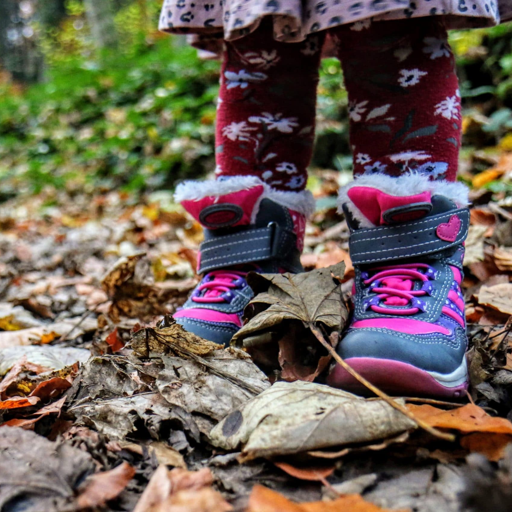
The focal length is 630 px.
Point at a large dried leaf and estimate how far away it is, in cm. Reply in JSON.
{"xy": [306, 420], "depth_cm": 28.1}
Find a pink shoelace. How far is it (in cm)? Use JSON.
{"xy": [399, 287], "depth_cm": 36.7}
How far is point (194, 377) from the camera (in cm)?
33.3
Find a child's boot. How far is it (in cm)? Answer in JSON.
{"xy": [405, 286], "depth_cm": 36.5}
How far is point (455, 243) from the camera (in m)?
0.37
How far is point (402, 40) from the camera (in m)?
0.37
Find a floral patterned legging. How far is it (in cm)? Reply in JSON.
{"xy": [377, 102], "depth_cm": 38.3}
